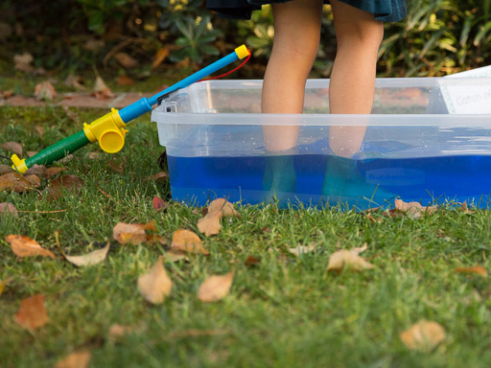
Operator: Can you see whether the toy fishing rod located at (119, 118) or pixel (325, 329) is farther from the camera?
Robot: the toy fishing rod located at (119, 118)
Operator: Estimate depth: pixel (198, 304). A rough figure will do.
Robot: approximately 1.5 m
Operator: Estimate the distance that separates pixel (325, 329) and the clear plastic storage bin located at (405, 144). A rough figure will do.
Robot: approximately 0.5 m
Operator: what depth is the clear plastic storage bin located at (405, 144) at
A rough figure will do.
Robot: approximately 1.8 m
